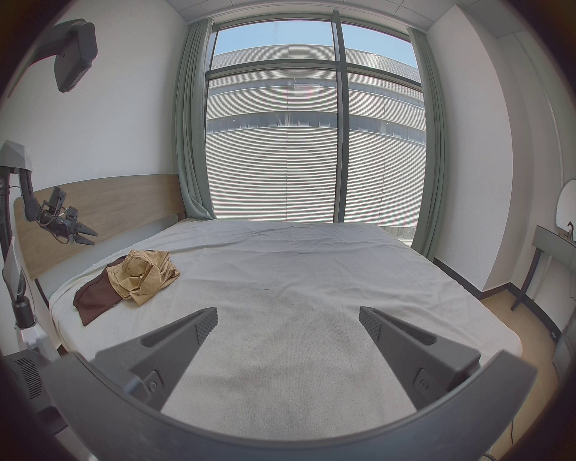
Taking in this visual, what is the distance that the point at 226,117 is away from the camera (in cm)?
129.5

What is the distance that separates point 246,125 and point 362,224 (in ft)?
4.87

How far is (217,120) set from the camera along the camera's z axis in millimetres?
1299

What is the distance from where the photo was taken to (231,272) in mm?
624

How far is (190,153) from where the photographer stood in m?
1.25

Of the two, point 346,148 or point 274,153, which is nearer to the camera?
point 346,148

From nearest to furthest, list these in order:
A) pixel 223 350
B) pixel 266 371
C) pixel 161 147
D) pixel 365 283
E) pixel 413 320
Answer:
pixel 266 371
pixel 223 350
pixel 413 320
pixel 365 283
pixel 161 147

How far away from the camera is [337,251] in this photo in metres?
0.84

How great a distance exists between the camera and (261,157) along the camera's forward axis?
1408mm

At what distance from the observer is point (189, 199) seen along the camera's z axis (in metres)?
1.35

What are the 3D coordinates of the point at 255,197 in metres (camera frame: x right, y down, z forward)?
(-0.318, -0.330, 1.510)

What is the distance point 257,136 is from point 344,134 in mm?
821

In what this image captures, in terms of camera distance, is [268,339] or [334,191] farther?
[334,191]

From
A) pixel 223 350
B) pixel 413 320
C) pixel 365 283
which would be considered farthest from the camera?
pixel 365 283

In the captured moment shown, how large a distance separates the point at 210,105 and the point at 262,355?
2.01 m

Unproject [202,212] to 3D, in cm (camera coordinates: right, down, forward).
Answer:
(-84.2, -18.5, 142.4)

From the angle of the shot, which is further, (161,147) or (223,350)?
(161,147)

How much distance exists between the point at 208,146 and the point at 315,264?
4.976ft

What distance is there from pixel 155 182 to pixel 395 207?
7.507 feet

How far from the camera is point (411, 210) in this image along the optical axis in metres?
1.39

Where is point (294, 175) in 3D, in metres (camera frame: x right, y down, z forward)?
(0.067, -0.534, 1.459)

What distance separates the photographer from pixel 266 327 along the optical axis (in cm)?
37.7

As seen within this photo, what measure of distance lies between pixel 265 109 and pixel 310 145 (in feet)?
1.89
